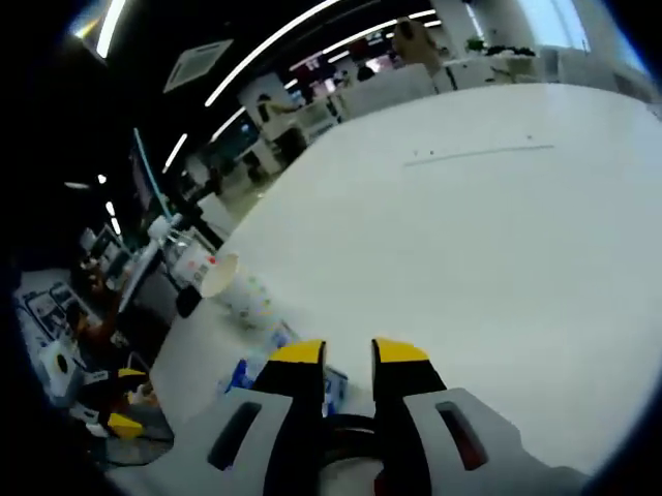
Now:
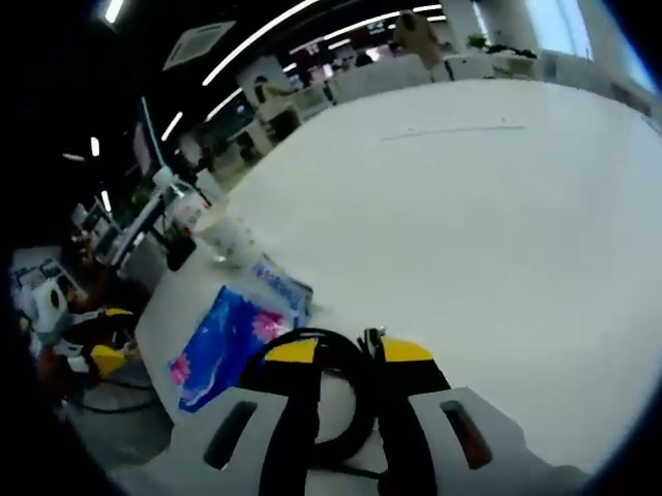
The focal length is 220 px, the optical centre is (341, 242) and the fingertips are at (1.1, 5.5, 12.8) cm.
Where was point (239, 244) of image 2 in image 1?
[253, 306]
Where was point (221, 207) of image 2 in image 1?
[230, 263]
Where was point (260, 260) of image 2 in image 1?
[279, 329]
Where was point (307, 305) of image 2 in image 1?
[342, 389]
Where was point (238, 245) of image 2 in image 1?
[252, 308]
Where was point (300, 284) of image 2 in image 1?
[334, 371]
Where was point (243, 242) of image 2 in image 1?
[258, 304]
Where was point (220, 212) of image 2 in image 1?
[229, 271]
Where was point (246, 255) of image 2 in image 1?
[262, 317]
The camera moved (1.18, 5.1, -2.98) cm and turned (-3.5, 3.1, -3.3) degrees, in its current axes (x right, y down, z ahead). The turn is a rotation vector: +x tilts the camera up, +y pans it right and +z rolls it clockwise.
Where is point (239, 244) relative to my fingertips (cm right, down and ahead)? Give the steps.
In image 1: (253, 306)
Lens distortion: too large to triangulate
Depth ≈ 25.5 cm
Right of the camera ≈ -12.8 cm
Down from the camera ≈ 0.3 cm
From the fingertips = (right, down, depth) - fingertips = (-12.8, 0.3, 25.5) - (1.1, 5.5, 12.8) = (-13.9, -5.2, 12.7) cm
Between the fingers? no
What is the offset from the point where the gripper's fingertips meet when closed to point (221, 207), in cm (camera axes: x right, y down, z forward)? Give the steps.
In image 1: (230, 263)
Lens distortion: too large to triangulate
Depth ≈ 25.3 cm
Right of the camera ≈ -15.5 cm
Down from the camera ≈ -4.6 cm
From the fingertips = (right, down, depth) - fingertips = (-15.5, -4.6, 25.3) - (1.1, 5.5, 12.8) = (-16.6, -10.1, 12.5) cm
Between the fingers? no
